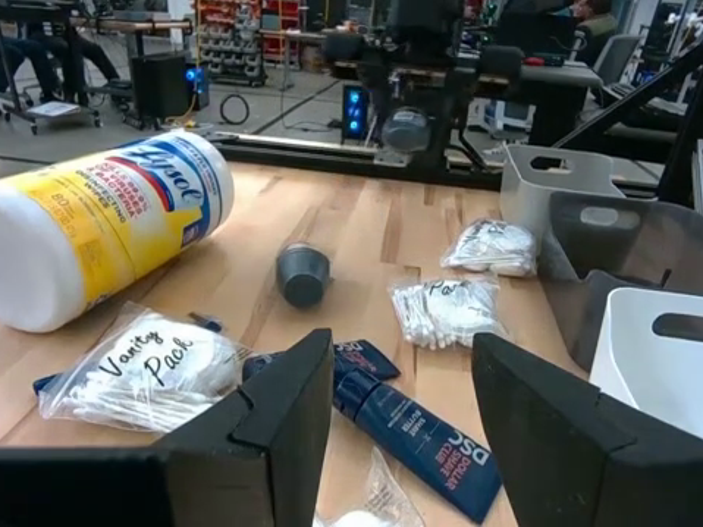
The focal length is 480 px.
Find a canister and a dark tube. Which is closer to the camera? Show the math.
Canister: at (85, 219), depth ≈ 31.8 cm
Dark tube: at (423, 445), depth ≈ 26.3 cm
Compare the depths: 26.3 < 31.8
Closer to the camera: dark tube
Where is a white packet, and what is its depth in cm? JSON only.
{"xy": [144, 372], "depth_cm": 27.1}
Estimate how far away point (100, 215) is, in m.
0.327
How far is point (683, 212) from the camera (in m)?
0.447
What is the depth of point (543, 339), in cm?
38.9
